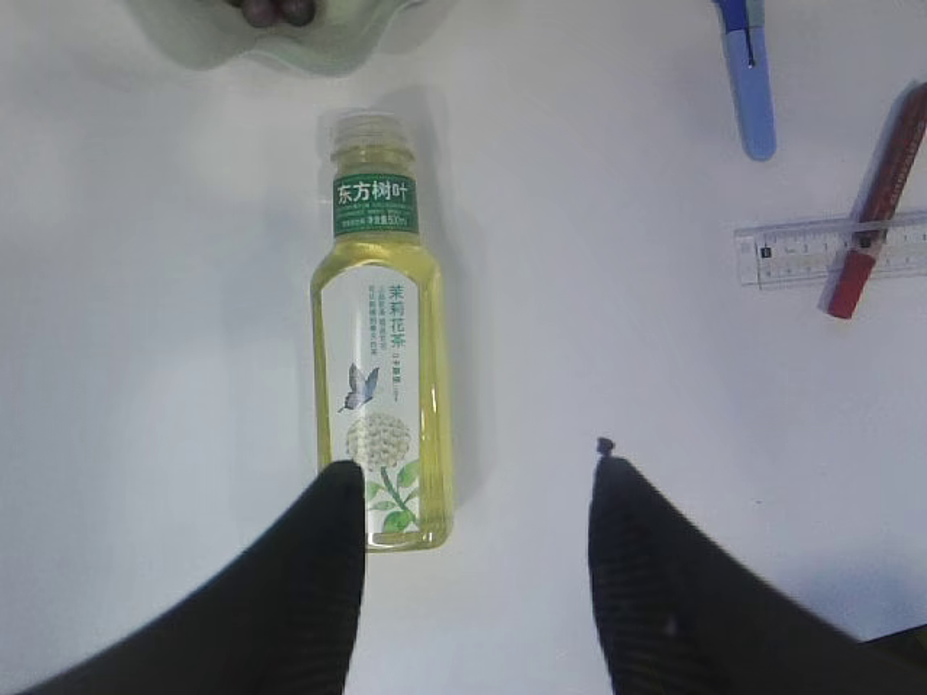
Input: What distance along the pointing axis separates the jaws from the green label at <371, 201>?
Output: Around 23.1 cm
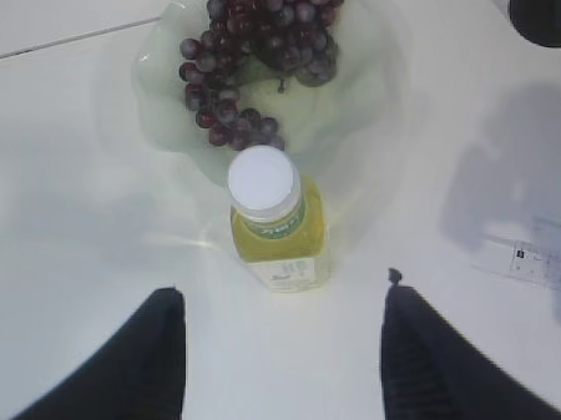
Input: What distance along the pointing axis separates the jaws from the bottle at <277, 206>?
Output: Around 20.4 cm
